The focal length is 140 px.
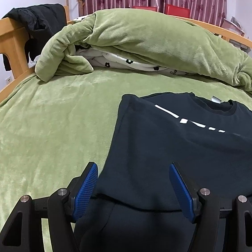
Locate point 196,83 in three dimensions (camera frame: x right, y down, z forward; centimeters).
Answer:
(25.6, -15.5, 43.6)

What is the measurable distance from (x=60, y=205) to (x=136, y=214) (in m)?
0.131

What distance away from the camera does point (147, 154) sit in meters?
0.222

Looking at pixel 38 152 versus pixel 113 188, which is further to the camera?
pixel 38 152

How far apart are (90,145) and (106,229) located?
162 millimetres

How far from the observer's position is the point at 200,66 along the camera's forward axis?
0.410 metres

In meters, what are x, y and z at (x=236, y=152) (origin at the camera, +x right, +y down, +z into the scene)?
(0.227, 0.053, 0.211)

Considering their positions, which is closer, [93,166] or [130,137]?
[93,166]

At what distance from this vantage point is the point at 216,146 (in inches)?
8.86

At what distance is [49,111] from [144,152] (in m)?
0.299

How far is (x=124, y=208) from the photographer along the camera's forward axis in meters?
0.164

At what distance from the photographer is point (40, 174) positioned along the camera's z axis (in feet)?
0.705

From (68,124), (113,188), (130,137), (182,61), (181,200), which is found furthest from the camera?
(182,61)

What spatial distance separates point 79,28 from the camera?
1.319ft

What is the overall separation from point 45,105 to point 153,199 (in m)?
0.396

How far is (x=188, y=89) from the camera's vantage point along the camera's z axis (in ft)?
1.348

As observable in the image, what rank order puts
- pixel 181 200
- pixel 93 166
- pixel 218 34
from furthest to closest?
1. pixel 218 34
2. pixel 93 166
3. pixel 181 200

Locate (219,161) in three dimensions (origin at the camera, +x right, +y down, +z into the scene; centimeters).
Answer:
(17.5, 6.6, 20.7)

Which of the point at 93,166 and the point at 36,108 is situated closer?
the point at 93,166

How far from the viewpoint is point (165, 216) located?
0.152m

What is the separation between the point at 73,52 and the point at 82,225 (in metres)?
0.568

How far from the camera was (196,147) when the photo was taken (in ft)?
0.750

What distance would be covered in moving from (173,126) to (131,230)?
0.201 meters
